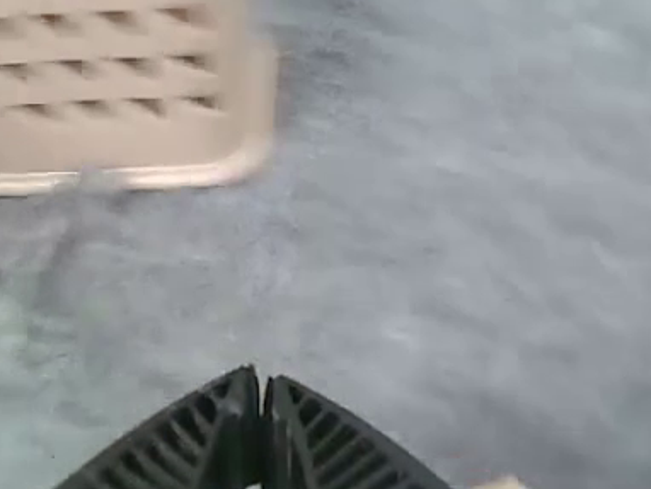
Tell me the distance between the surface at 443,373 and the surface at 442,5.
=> 137mm
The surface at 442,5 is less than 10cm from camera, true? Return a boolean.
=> False
